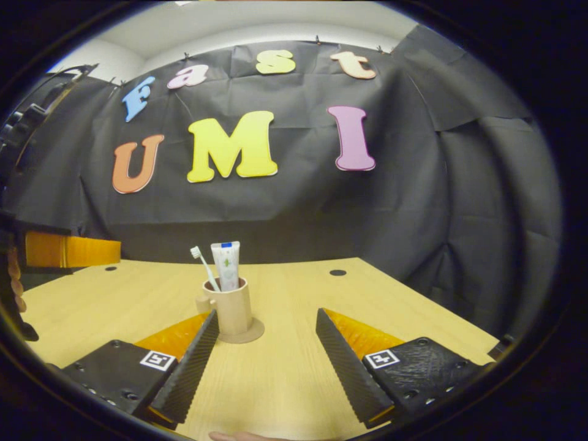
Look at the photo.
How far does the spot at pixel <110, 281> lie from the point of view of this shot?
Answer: ~36.1 cm
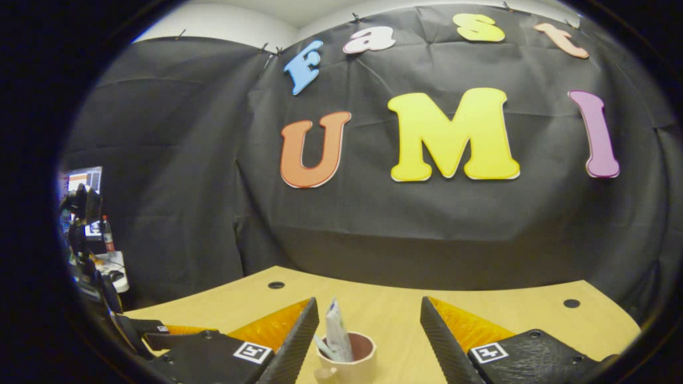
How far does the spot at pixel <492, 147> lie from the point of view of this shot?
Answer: ~42.2 cm
